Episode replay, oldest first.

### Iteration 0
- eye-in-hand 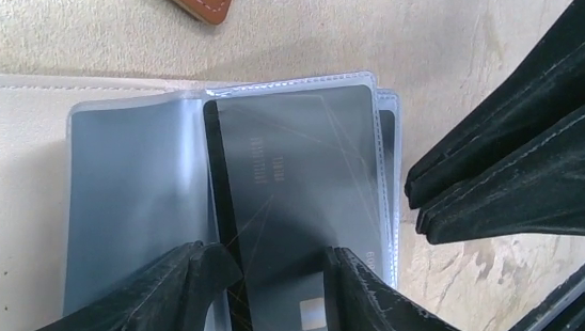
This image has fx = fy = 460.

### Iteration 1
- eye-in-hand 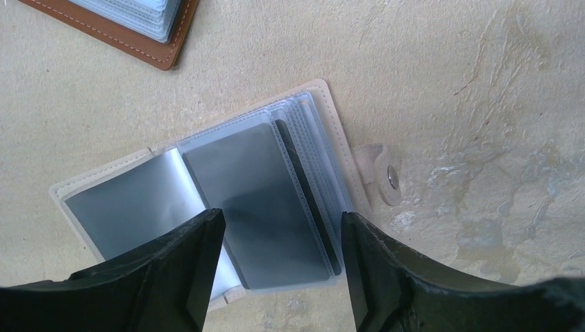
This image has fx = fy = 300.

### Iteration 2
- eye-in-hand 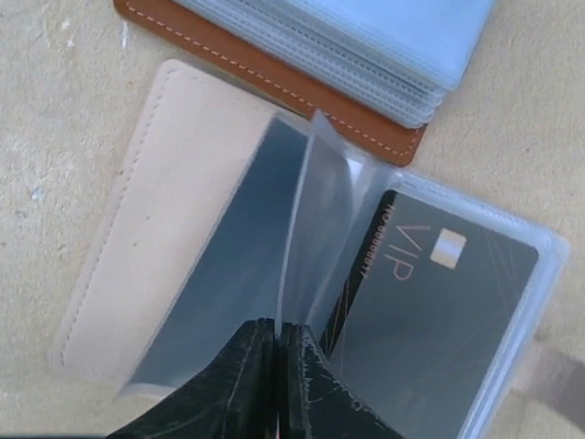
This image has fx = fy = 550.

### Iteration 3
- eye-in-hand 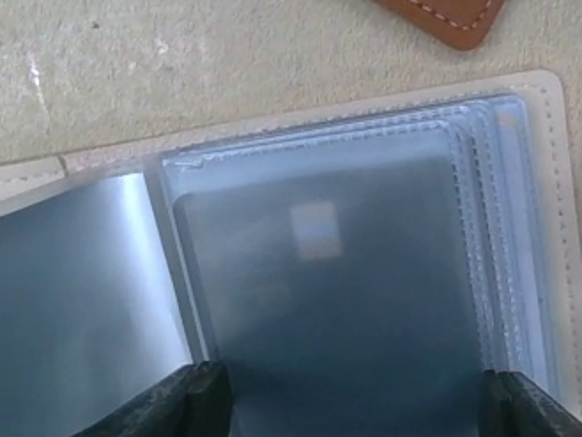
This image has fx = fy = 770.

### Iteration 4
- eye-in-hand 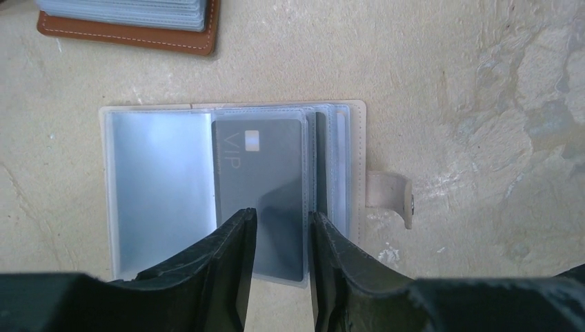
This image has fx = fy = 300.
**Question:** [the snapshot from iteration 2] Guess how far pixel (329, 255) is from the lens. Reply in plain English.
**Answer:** It's roughly 18 cm from the lens.

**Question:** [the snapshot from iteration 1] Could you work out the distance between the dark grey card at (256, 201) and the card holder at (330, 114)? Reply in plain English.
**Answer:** I get 6 cm.

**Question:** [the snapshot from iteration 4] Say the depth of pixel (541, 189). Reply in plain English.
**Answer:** Close to 17 cm.

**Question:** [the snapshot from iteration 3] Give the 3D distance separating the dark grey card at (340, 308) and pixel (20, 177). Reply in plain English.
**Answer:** They're about 7 cm apart.

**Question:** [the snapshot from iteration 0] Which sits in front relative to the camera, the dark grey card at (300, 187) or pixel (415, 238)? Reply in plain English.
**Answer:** The dark grey card at (300, 187), by the look of it.

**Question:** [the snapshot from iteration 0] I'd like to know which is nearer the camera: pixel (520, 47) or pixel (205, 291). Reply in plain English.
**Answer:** Pixel (205, 291) is in front.

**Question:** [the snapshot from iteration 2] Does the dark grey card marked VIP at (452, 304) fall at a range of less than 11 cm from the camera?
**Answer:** No

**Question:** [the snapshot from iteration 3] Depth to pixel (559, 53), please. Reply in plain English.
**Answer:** Roughly 15 cm from the viewpoint.

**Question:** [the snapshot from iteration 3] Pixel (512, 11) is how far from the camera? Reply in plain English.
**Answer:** Somewhere near 15 cm.

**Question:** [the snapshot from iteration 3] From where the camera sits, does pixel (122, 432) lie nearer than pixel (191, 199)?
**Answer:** Yes

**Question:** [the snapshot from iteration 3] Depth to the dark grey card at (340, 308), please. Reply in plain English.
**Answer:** Roughly 15 cm.

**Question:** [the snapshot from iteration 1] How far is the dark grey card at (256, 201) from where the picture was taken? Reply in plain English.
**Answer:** 15 cm or so.

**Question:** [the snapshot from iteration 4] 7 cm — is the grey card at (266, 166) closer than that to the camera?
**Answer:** No

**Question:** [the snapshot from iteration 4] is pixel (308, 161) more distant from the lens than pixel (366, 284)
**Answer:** Yes

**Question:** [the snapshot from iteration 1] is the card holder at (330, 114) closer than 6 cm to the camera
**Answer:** No

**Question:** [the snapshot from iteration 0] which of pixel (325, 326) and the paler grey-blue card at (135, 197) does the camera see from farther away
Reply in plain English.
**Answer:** That's pixel (325, 326).

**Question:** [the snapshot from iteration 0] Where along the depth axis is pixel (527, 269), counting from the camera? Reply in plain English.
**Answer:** Maybe 32 cm.

